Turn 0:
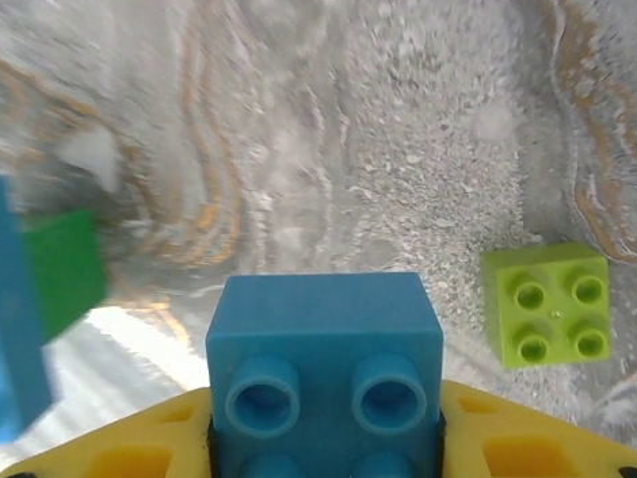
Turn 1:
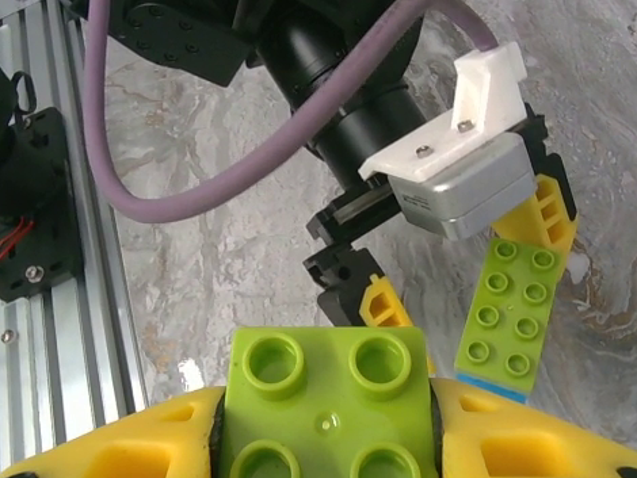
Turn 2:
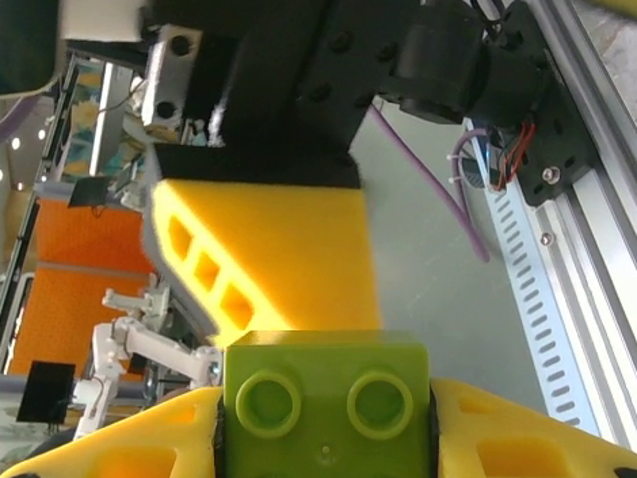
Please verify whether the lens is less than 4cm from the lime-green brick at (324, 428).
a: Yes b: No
b
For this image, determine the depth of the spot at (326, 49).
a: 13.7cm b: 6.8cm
a
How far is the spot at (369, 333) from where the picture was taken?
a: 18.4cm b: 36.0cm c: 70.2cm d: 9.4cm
d
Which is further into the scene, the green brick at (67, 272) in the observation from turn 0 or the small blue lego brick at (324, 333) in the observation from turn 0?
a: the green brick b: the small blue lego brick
a
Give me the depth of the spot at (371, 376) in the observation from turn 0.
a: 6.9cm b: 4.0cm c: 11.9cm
a
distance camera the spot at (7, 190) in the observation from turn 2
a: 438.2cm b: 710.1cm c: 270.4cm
a
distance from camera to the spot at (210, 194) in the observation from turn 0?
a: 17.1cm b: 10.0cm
a
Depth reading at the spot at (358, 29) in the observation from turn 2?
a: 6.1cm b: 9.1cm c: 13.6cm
c
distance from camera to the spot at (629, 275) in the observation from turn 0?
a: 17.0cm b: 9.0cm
a
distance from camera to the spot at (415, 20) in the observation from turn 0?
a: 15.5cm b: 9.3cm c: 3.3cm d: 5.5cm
a
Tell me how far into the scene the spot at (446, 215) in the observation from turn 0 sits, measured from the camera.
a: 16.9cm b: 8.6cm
a
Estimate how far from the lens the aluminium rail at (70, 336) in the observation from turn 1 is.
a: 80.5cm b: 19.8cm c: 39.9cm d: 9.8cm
c
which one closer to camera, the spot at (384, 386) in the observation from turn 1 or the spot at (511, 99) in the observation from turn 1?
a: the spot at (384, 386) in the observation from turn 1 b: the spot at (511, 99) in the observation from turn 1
a
